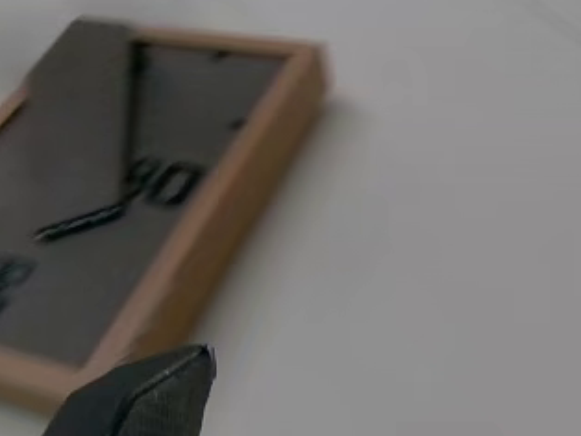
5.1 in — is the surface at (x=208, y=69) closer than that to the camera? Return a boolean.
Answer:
False
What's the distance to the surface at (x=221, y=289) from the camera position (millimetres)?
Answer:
Close to 214 mm.
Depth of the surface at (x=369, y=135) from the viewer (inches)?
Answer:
Close to 10 in.
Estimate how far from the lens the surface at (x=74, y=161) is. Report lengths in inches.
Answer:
Its depth is about 10 in.
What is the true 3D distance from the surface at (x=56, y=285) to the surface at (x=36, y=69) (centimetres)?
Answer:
That's roughly 12 cm.
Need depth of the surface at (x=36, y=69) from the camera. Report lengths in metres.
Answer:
0.30 m, roughly.
